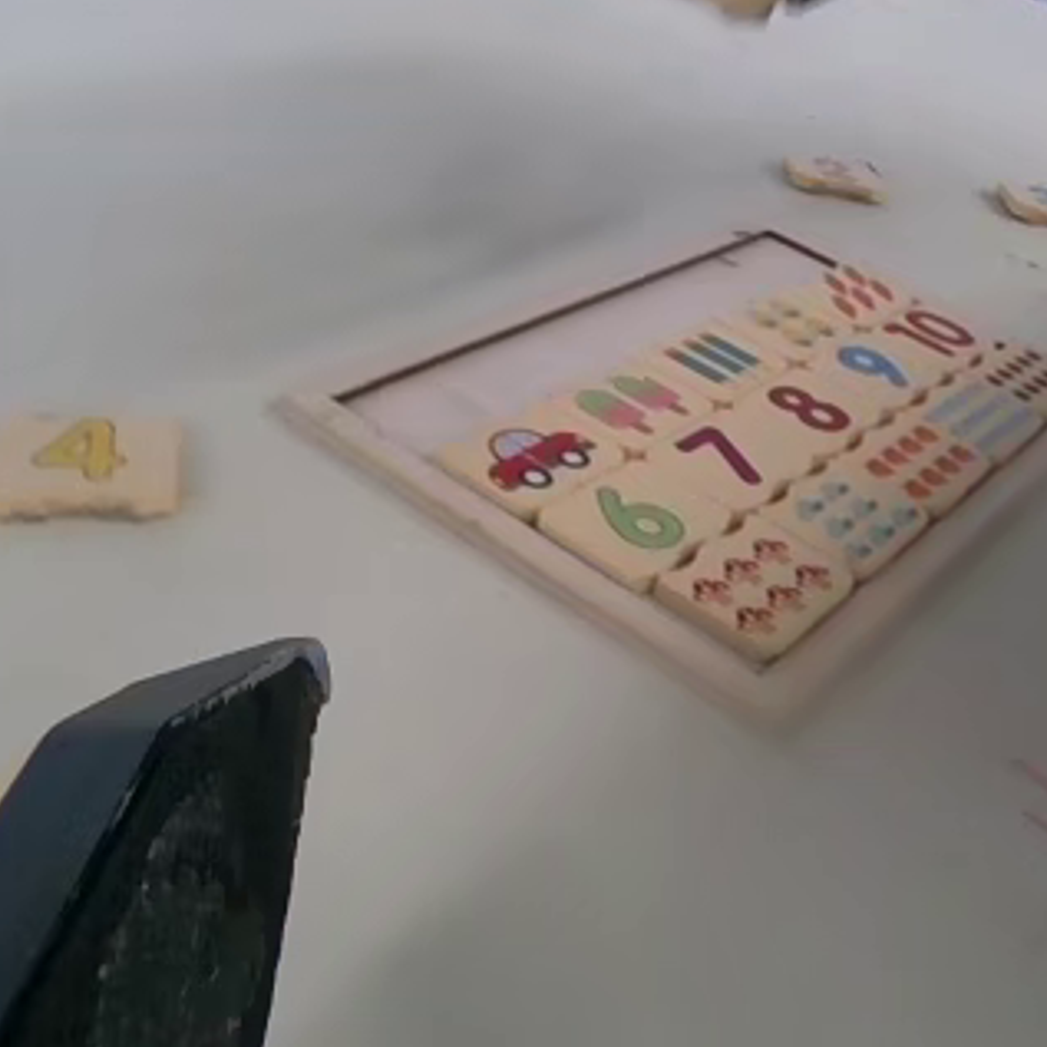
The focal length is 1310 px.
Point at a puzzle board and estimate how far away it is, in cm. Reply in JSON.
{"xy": [734, 444], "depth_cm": 29.3}
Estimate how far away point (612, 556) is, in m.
0.250
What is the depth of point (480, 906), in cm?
18.2
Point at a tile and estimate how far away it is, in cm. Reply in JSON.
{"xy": [758, 589], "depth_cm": 25.0}
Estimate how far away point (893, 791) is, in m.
0.220
